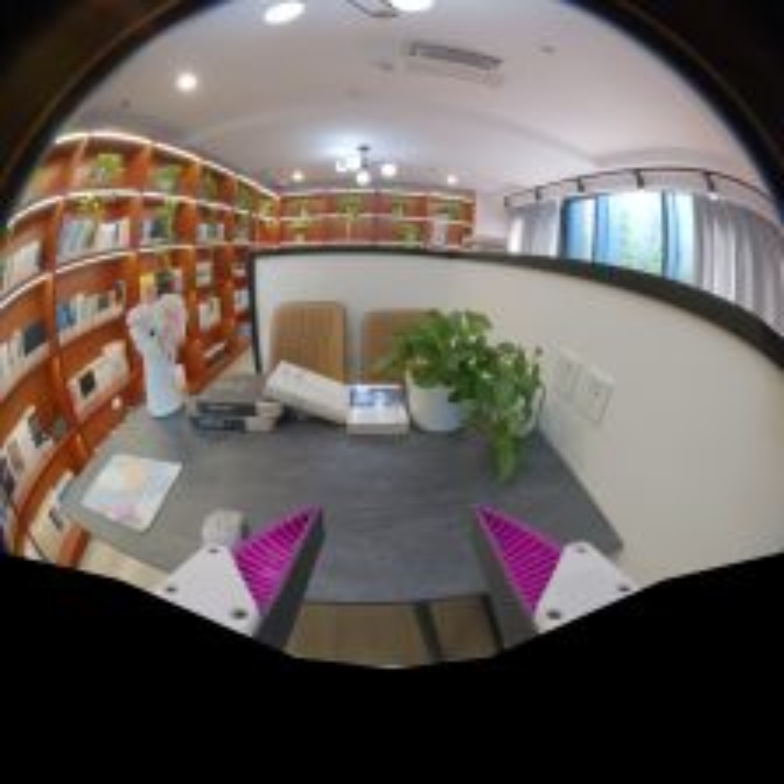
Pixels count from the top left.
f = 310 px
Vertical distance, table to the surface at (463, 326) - 0.265 m
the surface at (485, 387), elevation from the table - 0.159 m
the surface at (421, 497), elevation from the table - 0.000 m
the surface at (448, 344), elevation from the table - 0.226 m
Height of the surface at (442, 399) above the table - 0.090 m
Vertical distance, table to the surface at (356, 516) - 0.000 m
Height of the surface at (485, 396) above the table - 0.142 m
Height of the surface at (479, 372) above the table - 0.177 m
